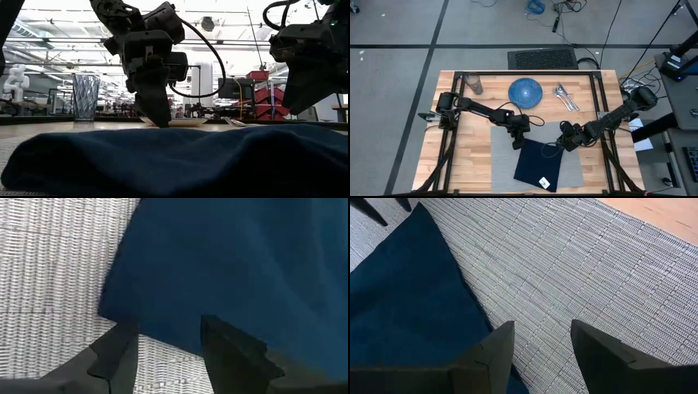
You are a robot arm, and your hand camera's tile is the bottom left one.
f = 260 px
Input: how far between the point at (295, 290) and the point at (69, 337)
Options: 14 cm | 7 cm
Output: 14 cm
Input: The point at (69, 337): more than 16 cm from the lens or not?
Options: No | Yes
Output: No
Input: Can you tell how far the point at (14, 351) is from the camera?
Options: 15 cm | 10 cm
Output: 10 cm
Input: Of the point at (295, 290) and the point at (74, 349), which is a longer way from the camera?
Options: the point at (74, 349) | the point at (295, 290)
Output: the point at (295, 290)
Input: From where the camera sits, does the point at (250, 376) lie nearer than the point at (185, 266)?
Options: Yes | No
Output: Yes
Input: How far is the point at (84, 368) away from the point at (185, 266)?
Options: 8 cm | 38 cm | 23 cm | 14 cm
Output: 8 cm
